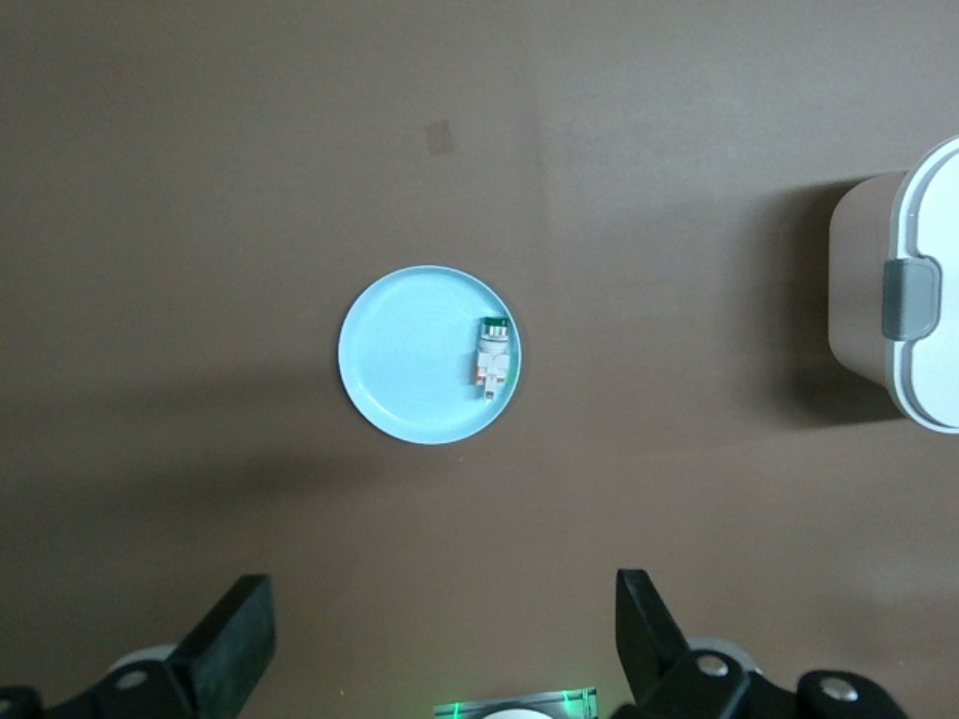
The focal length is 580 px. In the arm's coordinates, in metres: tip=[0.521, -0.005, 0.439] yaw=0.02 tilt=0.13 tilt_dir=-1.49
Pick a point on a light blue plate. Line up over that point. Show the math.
Light blue plate: pixel (411, 328)
Where the gripper would land: (470, 333)
Error right in the image ≈ -0.060 m
Error up in the image ≈ 0.005 m
Image right, in the arm's axes = (cos(yaw), sin(yaw)) = (cos(0.02), sin(0.02)) = (1.000, 0.020)
Image up, in the arm's axes = (-sin(yaw), cos(yaw)) = (-0.020, 1.000)
Move = error right × image right + error up × image up = -0.060 × (1.000, 0.020) + 0.005 × (-0.020, 1.000) = (-0.060, 0.004) m
Goal = tip + move = (0.521, -0.005) + (-0.060, 0.004) = (0.461, -0.001) m
Distance to move = √((-0.060)² + 0.004²) = 0.060 m
Lined up already (within 0.02 m)? 0.060 ≥ 0.02, so no
